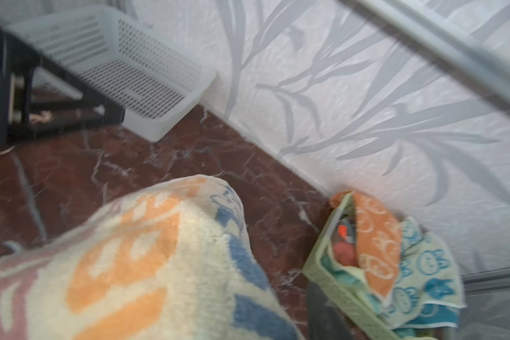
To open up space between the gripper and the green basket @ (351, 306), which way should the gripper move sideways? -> left
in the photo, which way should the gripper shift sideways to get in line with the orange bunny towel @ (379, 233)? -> right
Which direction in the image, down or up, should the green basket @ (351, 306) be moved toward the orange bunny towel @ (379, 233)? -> up
